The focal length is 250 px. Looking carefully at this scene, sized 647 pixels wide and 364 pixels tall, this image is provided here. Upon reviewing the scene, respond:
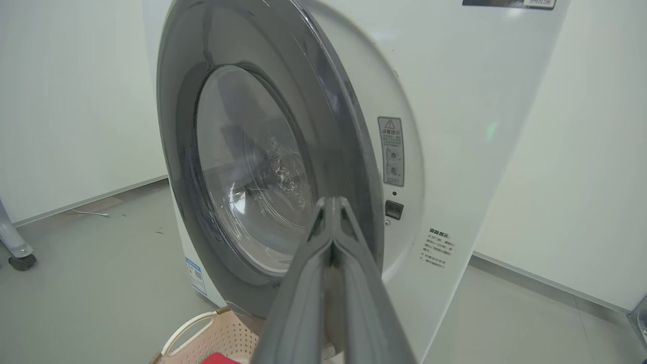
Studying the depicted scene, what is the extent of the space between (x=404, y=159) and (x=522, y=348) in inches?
27.72

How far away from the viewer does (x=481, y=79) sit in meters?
0.192

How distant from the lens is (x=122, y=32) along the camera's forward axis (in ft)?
2.507

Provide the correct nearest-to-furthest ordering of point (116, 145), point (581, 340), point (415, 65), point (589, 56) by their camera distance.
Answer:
point (415, 65), point (589, 56), point (581, 340), point (116, 145)

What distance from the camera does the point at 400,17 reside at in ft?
0.679

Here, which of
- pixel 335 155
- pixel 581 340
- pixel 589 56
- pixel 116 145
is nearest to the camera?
pixel 335 155

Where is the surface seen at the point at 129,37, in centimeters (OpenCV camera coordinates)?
(-62.9, -47.4, 78.4)

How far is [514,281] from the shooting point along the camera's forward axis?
80.6cm

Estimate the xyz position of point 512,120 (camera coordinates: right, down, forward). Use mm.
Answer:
(150, -49, 191)

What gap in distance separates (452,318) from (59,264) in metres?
1.149

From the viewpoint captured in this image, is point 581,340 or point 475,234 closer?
point 475,234

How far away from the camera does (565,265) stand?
2.286ft

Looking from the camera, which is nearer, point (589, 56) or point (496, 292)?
point (589, 56)

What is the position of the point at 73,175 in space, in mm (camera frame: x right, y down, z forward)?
(-831, -22, 801)

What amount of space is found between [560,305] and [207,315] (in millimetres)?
1000

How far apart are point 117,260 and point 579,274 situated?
138.0 cm

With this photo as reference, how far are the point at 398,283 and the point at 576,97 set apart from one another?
0.667 meters

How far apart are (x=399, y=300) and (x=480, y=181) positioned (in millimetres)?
179

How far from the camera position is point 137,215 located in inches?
37.43

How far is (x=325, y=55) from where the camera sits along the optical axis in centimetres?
15.8

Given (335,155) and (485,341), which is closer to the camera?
(335,155)

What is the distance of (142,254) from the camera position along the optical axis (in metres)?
0.774

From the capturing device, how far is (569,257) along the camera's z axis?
2.245ft
